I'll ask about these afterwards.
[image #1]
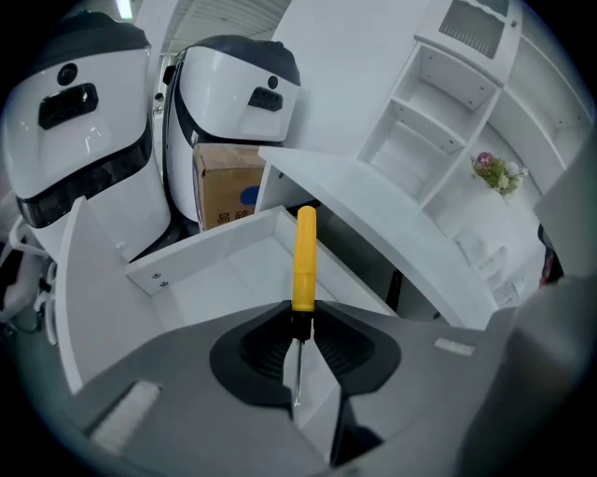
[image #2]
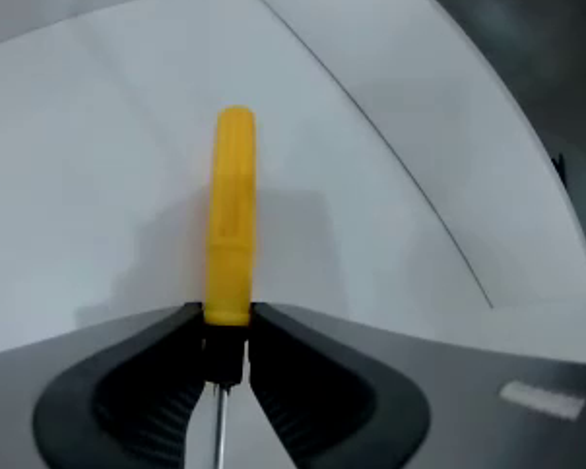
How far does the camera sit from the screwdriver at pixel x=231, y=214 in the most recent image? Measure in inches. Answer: 4.3 inches
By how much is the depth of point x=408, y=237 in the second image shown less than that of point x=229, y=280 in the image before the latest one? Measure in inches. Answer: 2.3 inches
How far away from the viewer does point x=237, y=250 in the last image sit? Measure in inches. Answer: 4.3 inches
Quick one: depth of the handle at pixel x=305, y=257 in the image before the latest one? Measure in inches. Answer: 4.3 inches
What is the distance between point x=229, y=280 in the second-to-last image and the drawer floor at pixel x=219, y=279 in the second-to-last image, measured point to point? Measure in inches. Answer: 0.8 inches
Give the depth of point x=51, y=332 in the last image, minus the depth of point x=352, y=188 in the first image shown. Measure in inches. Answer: -4.7 inches
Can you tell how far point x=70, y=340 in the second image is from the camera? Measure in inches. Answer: 3.7 inches
